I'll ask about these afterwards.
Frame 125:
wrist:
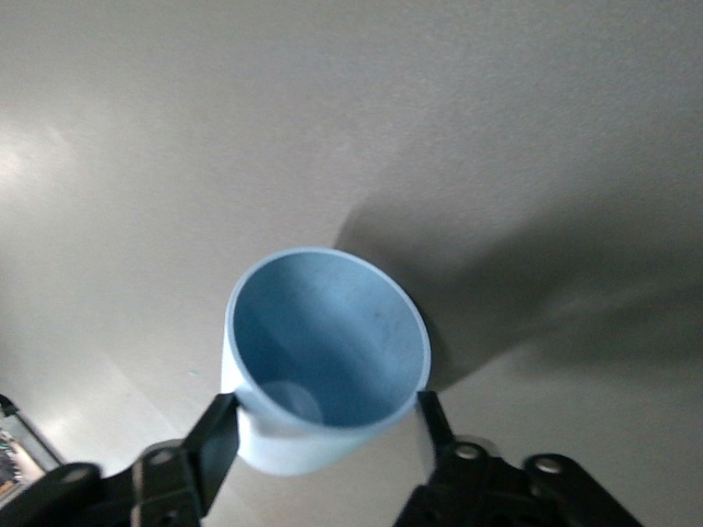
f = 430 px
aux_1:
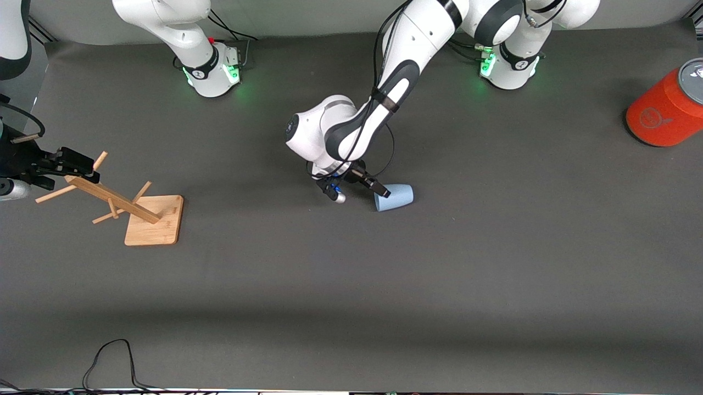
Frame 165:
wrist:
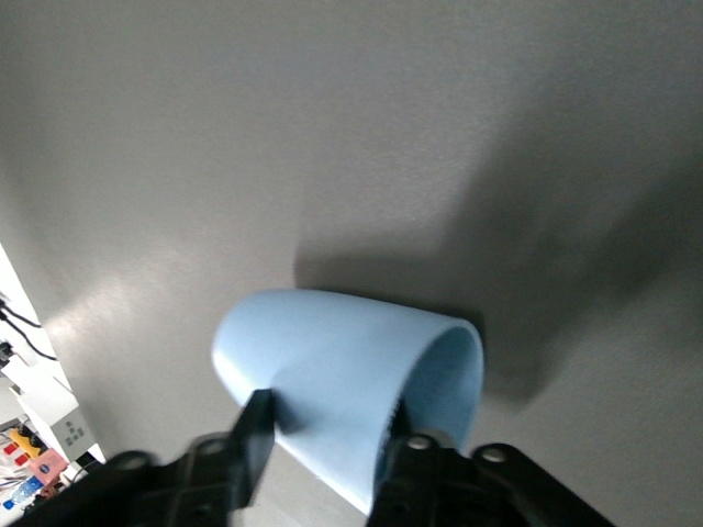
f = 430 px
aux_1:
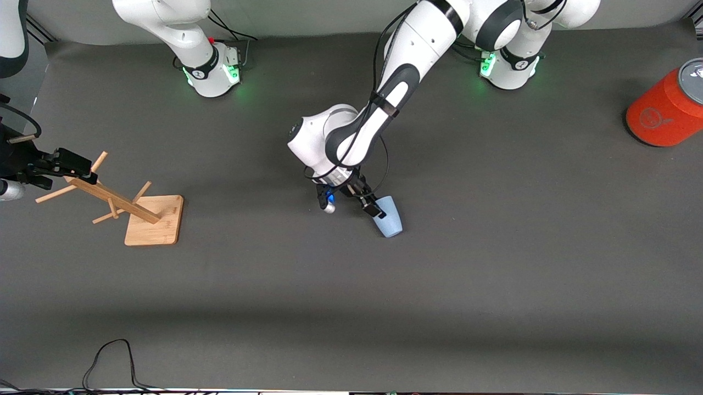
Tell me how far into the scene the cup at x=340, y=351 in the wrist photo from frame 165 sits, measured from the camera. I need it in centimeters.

14.5

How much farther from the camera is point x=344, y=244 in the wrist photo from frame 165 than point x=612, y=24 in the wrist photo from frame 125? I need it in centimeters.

8.7

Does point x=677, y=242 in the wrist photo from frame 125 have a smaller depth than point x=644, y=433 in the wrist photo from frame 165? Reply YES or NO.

YES

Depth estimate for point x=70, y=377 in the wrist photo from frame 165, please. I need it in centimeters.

71.0

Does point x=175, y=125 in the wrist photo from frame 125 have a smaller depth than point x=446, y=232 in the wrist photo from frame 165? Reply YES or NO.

NO

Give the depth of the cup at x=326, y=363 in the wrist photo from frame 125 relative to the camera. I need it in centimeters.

19.8

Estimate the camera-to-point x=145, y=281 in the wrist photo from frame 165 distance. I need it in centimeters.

33.2

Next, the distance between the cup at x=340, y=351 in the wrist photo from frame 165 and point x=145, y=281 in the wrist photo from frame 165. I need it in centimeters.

24.6

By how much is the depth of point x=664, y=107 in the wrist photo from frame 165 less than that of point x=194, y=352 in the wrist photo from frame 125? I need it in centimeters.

22.4

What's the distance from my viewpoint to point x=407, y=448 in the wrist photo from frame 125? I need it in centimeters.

23.6

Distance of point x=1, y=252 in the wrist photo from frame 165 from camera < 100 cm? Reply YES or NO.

YES

